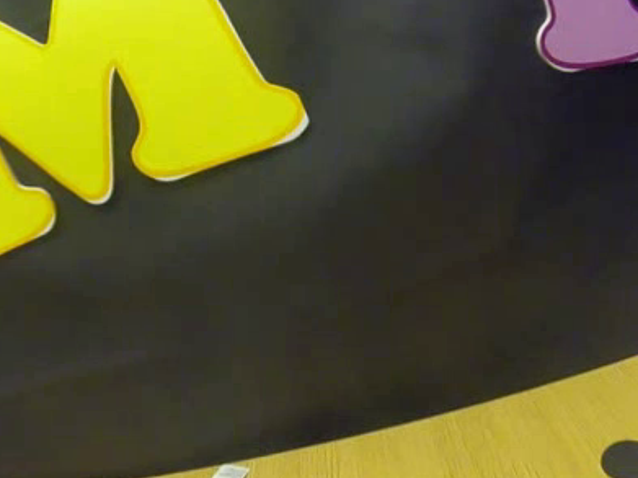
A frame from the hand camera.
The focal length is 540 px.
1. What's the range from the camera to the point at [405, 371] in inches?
20.2 inches
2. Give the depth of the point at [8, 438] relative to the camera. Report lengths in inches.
20.8 inches
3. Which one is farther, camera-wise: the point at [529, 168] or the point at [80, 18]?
The point at [529, 168]
